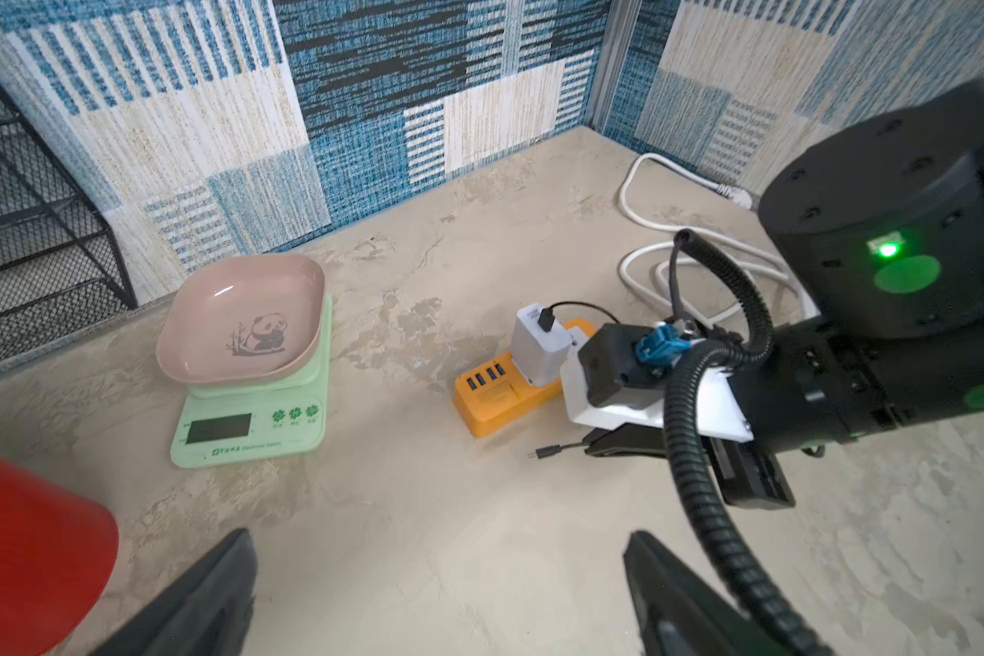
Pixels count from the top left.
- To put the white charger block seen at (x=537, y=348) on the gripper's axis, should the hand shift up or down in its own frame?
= down
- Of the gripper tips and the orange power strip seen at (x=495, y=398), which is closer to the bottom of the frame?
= the gripper tips
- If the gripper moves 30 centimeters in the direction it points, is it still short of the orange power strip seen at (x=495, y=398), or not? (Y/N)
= N
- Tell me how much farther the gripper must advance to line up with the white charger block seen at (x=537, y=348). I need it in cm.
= 22.3
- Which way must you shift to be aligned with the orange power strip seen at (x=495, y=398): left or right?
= right
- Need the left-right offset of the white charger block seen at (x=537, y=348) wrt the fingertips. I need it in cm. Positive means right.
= +7.8
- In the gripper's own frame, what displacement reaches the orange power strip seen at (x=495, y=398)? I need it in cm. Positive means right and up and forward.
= +4.4, -11.6, +21.9
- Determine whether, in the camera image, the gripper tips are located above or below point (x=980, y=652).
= above
